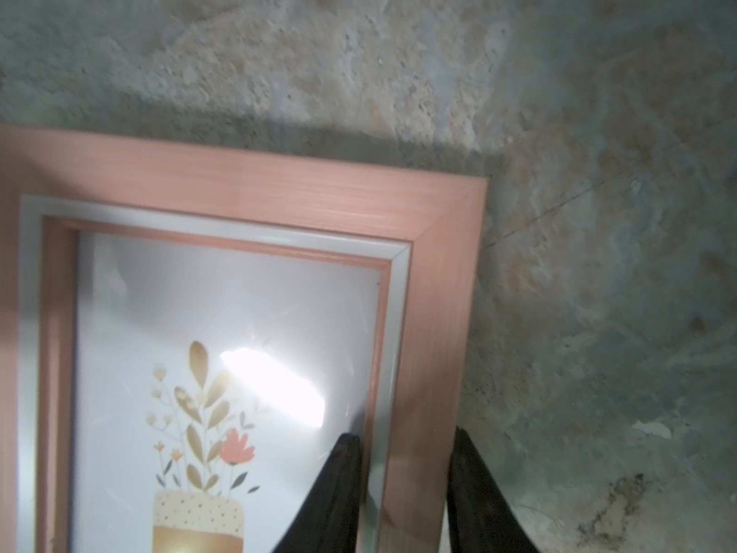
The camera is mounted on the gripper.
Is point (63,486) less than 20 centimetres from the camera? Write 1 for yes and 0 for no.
1
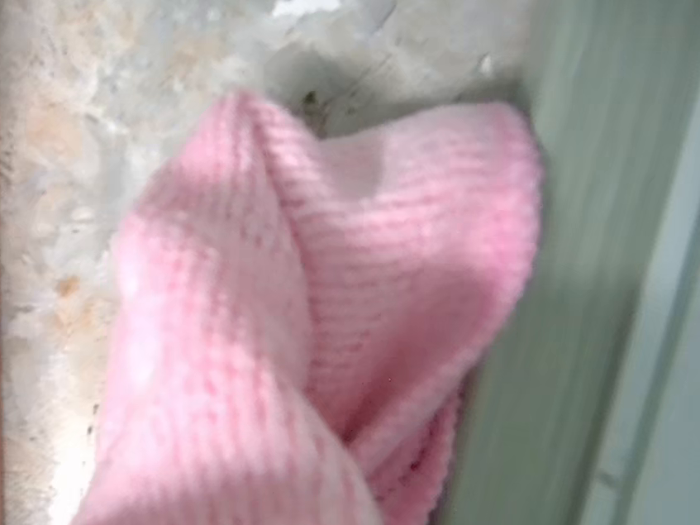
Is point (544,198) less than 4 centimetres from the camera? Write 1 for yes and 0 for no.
0
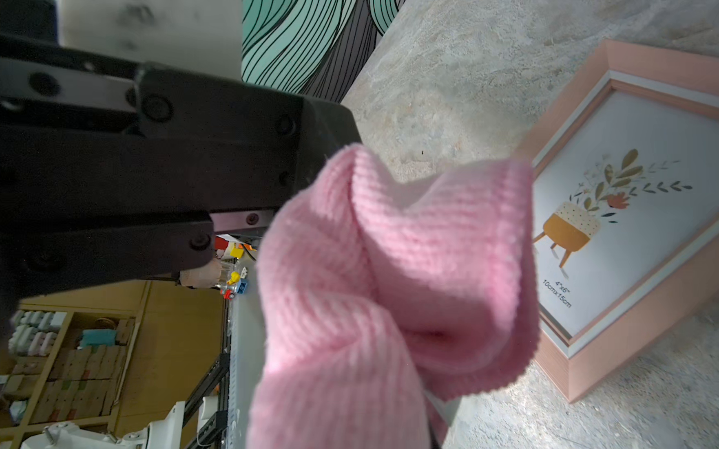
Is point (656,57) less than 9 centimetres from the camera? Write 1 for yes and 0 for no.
0
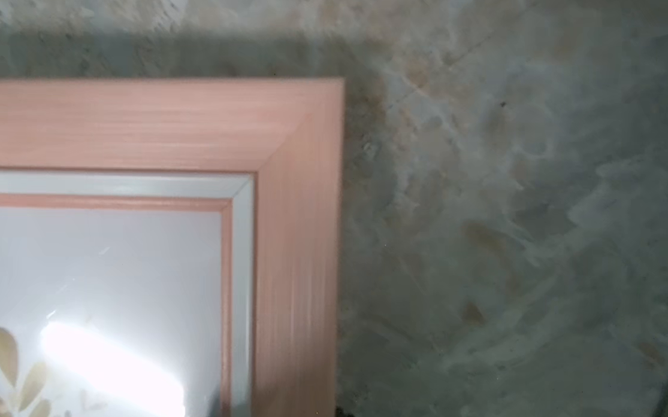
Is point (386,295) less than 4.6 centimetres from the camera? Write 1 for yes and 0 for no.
0
